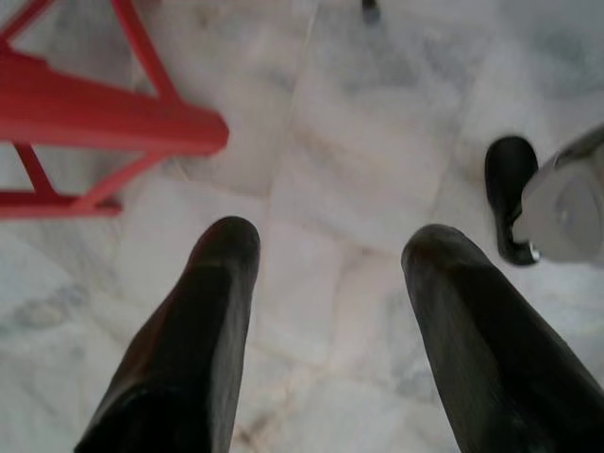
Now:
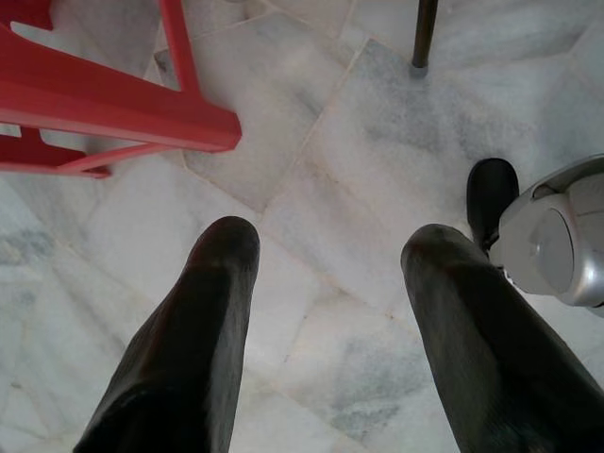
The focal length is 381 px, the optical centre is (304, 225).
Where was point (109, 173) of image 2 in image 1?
[121, 207]
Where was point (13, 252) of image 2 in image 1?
[55, 312]
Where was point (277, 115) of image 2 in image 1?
[256, 101]
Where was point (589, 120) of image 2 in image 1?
[551, 2]
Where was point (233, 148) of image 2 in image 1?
[225, 146]
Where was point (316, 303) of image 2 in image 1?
[344, 270]
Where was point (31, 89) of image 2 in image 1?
[16, 95]
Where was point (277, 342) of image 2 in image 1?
[318, 322]
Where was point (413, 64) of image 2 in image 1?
[364, 8]
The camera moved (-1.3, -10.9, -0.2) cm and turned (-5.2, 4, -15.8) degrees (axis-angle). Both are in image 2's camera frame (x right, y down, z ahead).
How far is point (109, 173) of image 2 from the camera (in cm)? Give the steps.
Same point in image 1: (121, 207)
Lens distortion: small
Corrected for the turn = (121, 207) rotated by (5.2, -4, 15.8) degrees = (102, 116)
Parallax in y = 116 - 173 = -57 px
Pixels from centre = 116 - 225 = -109 px
Depth = (focal length · move down - pixels from centre · move ahead) / parallax = (381 · (-10.9) - (-109) · (-0.2)) / (-57) = (-4152.9 - 21.8) / (-57) = -4174.7 / (-57) = 73.2 cm
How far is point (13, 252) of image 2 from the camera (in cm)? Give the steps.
Same point in image 1: (55, 312)
Lens distortion: small
Corrected for the turn = (55, 312) rotated by (5.2, -4, 15.8) degrees = (7, 203)
Parallax in y = 203 - 252 = -49 px
Pixels from centre = 203 - 225 = -22 px
Depth = (focal length · move down - pixels from centre · move ahead) / parallax = (381 · (-10.9) - (-22) · (-0.2)) / (-49) = (-4152.9 - 4.4) / (-49) = -4157.3 / (-49) = 84.8 cm
